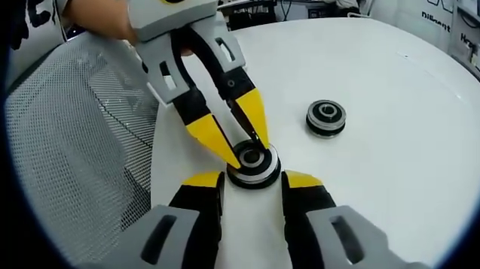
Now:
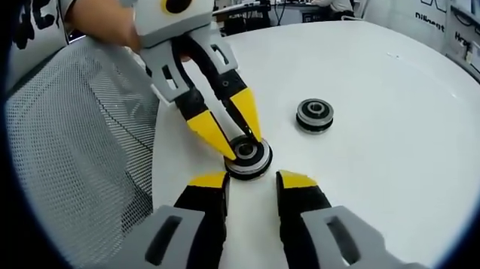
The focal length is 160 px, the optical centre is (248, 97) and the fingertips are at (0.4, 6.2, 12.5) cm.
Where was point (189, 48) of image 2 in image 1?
[191, 41]
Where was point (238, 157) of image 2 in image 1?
[243, 165]
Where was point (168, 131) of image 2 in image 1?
[168, 133]
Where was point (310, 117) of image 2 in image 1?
[321, 120]
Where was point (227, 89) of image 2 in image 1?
[233, 90]
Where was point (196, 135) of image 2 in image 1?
[196, 141]
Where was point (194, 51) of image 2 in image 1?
[196, 45]
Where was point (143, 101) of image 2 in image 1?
[145, 98]
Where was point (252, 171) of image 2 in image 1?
[258, 181]
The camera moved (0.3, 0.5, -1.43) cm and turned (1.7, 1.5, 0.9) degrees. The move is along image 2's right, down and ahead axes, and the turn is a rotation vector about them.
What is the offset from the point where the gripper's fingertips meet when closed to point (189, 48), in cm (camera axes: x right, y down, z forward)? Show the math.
Same point in image 1: (191, 41)
Lens distortion: small
Corrected for the turn = (191, 41) rotated by (-1.7, -1.5, -0.9) degrees = (186, 47)
Disparity in x = 186 − 189 = -3 px, too small to triangulate
Estimated depth ≈ 14.6 cm
Right of the camera ≈ -5.8 cm
Down from the camera ≈ -4.9 cm
From the fingertips = (right, down, depth) − fingertips = (-5.8, -4.9, 14.6) − (0.4, 6.2, 12.5) = (-6.2, -11.1, 2.1) cm
Between the fingers? no
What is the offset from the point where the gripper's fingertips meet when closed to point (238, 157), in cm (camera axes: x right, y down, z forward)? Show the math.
Same point in image 1: (243, 165)
Lens distortion: small
Corrected for the turn = (243, 165) rotated by (-1.7, -1.5, -0.9) degrees = (240, 171)
Disparity in y = 171 − 157 = 14 px
Pixels from centre = 171 − 97 = 74 px
Depth = (focal length × move down − pixels from centre × move ahead) ÷ disparity = (160 × 0.5 − 74 × (-1.43)) ÷ 14 = (80 − (-105.82)) ÷ 14 = 185.82 ÷ 14 = 13.3 cm
Right of the camera ≈ -0.9 cm
Down from the camera ≈ 5.3 cm
From the fingertips = (right, down, depth) − fingertips = (-0.9, 5.3, 13.3) − (0.4, 6.2, 12.5) = (-1.3, -0.9, 0.8) cm
Between the fingers? maybe
